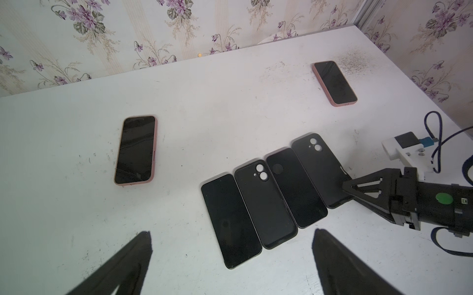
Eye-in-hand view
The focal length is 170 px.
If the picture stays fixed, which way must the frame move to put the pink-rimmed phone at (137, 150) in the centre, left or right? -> left
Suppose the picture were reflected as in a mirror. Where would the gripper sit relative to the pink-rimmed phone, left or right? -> left
